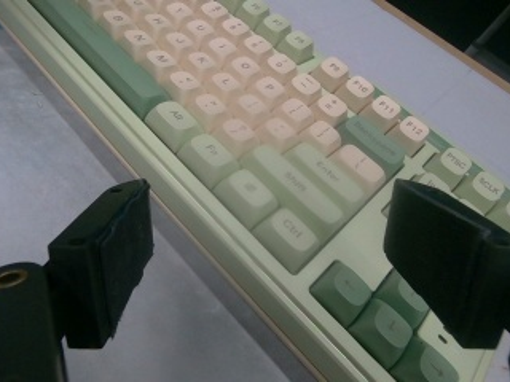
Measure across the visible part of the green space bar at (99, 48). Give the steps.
Physical size ≈ 1.7 cm
Endpoints: (87, 61), (110, 38)
Size in the image = √((110 − 87)² + (61 − 38)²) = 33 px
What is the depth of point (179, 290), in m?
0.14
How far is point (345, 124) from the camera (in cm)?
17.7
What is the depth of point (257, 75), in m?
0.19
